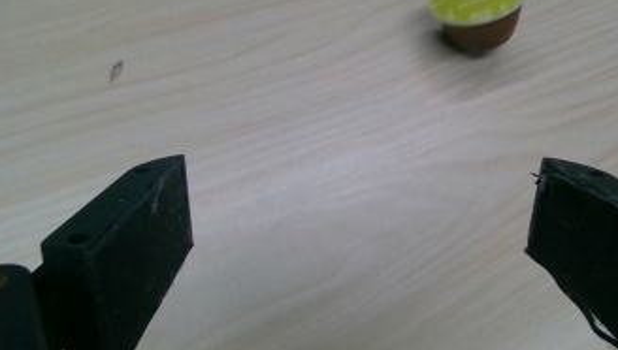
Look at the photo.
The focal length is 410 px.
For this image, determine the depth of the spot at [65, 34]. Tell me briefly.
Approximately 24.1cm.

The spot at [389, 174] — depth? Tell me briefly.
About 19.7cm.

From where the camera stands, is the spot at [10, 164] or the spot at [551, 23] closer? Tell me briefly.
The nearer one is the spot at [10, 164].

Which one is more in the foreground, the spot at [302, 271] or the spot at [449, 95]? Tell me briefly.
The spot at [302, 271].

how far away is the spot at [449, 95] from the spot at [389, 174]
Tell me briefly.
That's roughly 6.6cm.

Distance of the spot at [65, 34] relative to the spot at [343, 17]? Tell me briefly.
Roughly 16.8cm.

